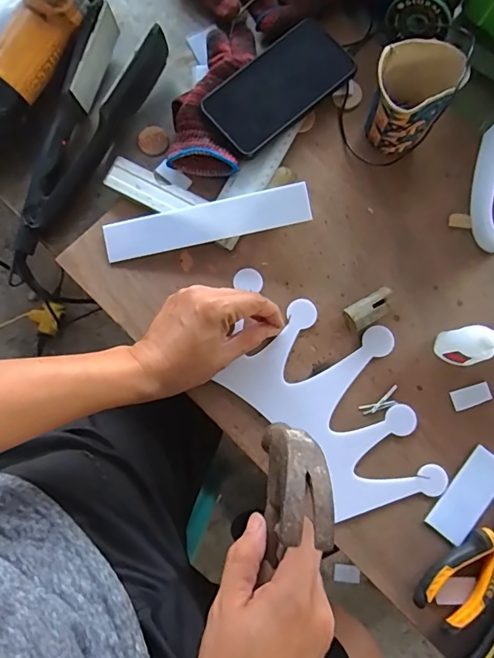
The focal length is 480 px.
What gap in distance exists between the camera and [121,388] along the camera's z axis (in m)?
0.397

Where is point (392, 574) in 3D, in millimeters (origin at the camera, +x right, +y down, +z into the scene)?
(135, 228, 445)

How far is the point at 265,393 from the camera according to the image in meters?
0.472

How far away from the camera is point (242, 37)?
0.545 metres

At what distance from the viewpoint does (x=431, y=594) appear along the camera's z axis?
0.429m

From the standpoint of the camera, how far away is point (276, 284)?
49.2 centimetres

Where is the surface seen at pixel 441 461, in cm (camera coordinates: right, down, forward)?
(19.0, 13.0, 46.8)

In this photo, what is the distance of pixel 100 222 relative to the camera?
0.499 m

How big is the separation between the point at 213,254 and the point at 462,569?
0.387 meters

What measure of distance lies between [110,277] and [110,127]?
159 millimetres

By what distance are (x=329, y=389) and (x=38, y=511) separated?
28.5cm

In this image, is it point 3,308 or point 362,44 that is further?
point 3,308

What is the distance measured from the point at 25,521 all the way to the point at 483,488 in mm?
418

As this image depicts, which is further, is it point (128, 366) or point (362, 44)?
point (362, 44)

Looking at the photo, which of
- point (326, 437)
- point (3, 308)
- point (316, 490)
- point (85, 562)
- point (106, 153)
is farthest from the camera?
point (3, 308)

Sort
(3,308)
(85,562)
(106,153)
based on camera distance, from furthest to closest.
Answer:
(3,308) → (106,153) → (85,562)

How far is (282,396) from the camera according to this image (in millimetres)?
473

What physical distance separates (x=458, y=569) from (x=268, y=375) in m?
0.246

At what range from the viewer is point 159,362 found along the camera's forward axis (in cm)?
40.6

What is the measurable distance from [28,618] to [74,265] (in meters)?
0.311

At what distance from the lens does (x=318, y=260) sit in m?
0.499

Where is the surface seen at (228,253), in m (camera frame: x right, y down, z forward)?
(-0.019, -0.079, 0.497)

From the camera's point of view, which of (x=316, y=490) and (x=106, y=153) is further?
(x=106, y=153)
